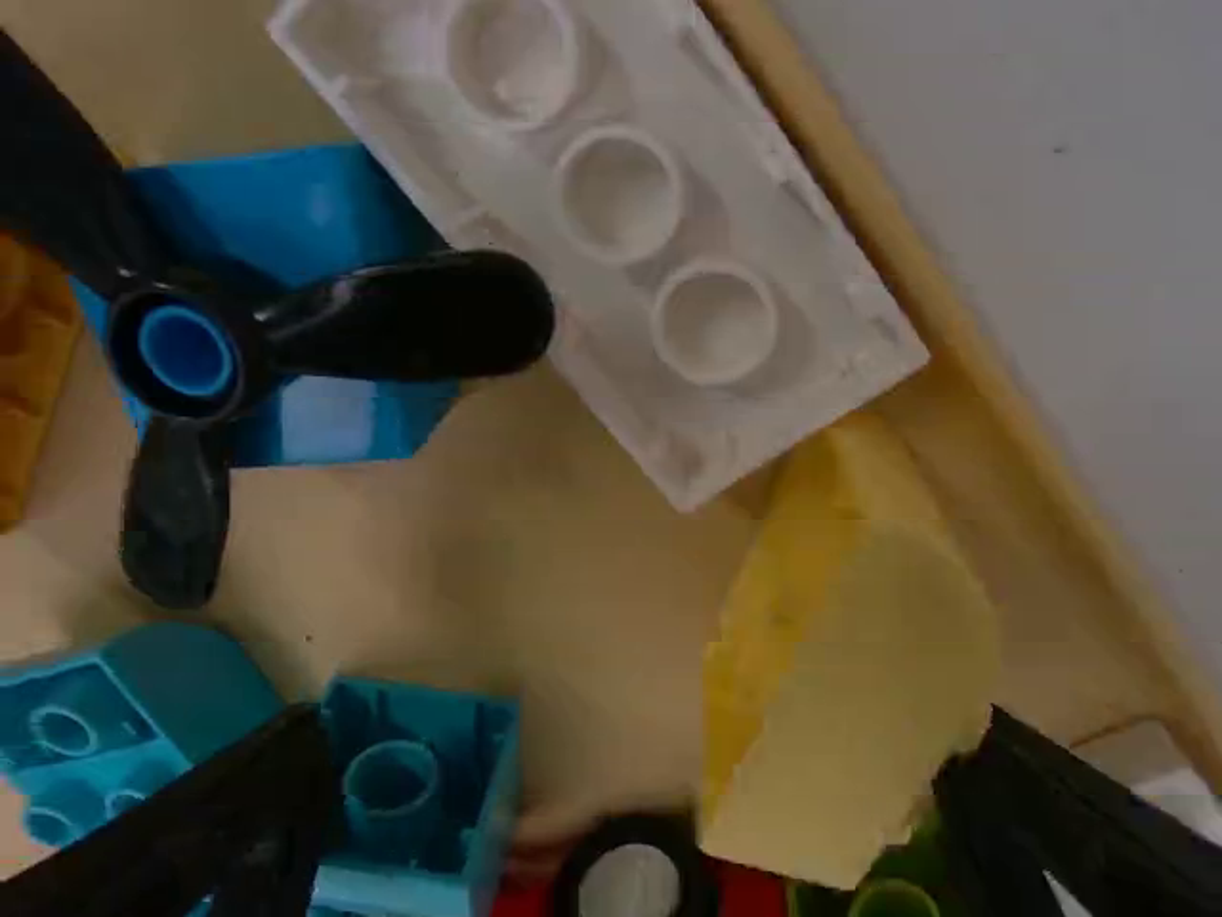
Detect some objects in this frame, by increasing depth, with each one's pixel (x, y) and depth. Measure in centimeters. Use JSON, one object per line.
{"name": "blue block with propeller", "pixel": [203, 346], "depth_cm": 7.0}
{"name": "yellow toy block", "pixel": [854, 652], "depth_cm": 7.3}
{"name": "white toy brick", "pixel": [720, 314], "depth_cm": 7.9}
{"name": "yellow toy block", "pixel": [41, 321], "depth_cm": 9.4}
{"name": "teal toy brick", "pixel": [86, 738], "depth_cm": 10.6}
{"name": "teal toy brick", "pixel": [430, 776], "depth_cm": 10.8}

